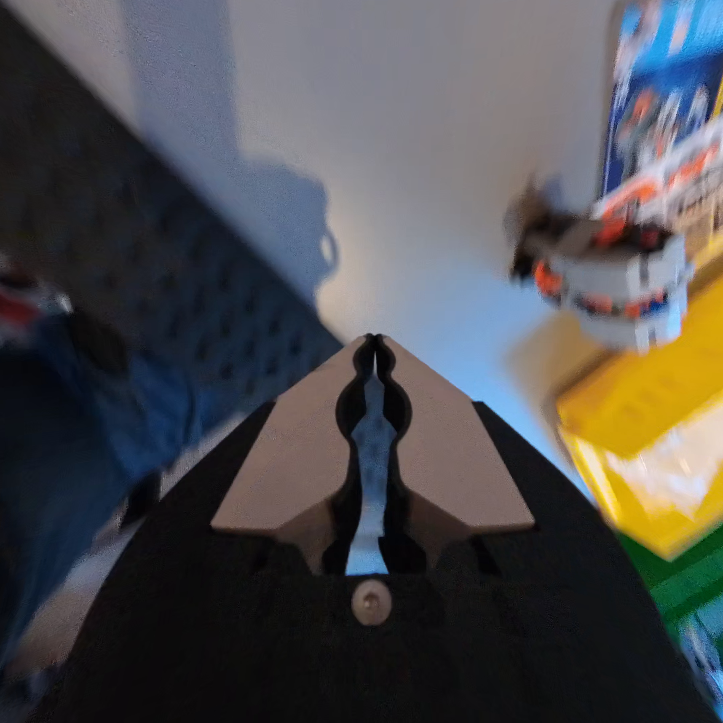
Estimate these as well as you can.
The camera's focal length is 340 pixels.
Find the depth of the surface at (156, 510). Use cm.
About 7.0cm.
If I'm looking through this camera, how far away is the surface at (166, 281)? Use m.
Roughly 0.219m from the viewpoint.
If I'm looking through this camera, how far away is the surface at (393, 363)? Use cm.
Looks like 11.3cm.
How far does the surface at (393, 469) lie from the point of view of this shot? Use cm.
Estimated at 7.5cm.
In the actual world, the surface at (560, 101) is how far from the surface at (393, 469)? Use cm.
approx 30.6cm
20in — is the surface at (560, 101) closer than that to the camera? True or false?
true
